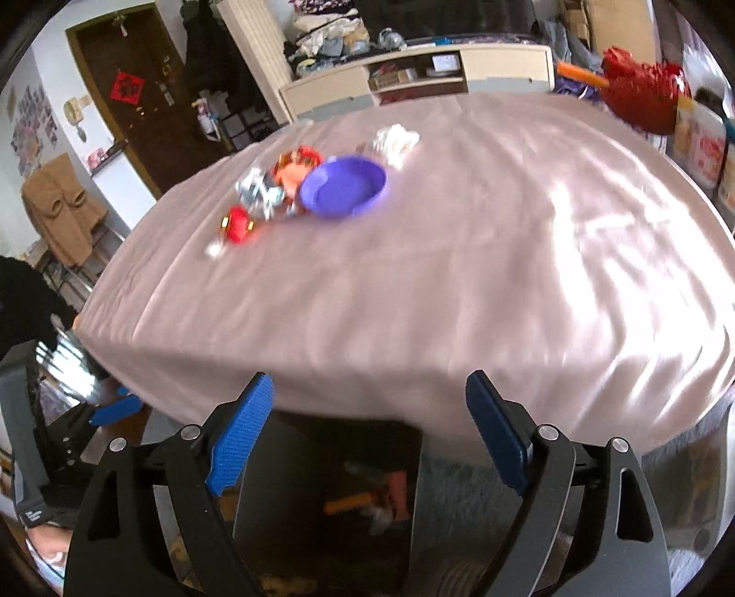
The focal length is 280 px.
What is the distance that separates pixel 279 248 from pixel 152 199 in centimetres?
189.7

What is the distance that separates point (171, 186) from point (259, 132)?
829 mm

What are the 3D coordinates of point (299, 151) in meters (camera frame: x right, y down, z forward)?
(-0.074, -0.166, 0.273)

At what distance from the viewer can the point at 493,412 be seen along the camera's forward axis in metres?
0.08

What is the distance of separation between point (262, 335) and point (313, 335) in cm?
3.8

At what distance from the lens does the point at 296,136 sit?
1.516 ft

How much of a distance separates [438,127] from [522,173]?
0.535 ft

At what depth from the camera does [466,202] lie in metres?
0.19

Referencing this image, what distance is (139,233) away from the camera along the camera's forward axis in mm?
478

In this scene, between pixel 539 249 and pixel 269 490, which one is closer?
pixel 539 249

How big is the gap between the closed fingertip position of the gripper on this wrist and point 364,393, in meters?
0.02

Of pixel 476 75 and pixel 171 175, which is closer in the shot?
pixel 476 75

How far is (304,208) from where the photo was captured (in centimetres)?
24.4

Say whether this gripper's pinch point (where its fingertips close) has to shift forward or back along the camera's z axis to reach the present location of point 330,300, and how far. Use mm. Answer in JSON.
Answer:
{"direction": "forward", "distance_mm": 43}

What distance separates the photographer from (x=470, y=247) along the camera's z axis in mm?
164

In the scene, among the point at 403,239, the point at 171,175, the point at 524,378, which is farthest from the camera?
the point at 171,175

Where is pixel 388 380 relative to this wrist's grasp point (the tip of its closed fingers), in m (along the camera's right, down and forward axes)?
(0.010, 0.002, 0.007)

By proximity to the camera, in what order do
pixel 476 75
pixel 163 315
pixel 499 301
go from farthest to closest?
pixel 476 75 → pixel 163 315 → pixel 499 301

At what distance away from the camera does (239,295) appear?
0.20 meters

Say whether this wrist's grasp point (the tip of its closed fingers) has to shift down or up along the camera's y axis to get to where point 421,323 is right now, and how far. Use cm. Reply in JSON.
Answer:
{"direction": "up", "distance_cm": 2.5}

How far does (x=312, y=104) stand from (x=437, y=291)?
5.263 ft

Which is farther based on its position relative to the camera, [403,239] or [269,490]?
[269,490]

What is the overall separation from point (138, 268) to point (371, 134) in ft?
1.35

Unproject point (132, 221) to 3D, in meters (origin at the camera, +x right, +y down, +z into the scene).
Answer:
(-1.468, -0.508, 1.271)

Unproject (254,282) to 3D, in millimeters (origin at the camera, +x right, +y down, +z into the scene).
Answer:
(-88, -15, 209)

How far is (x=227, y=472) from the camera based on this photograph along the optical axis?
66 millimetres

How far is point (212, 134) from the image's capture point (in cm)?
173.4
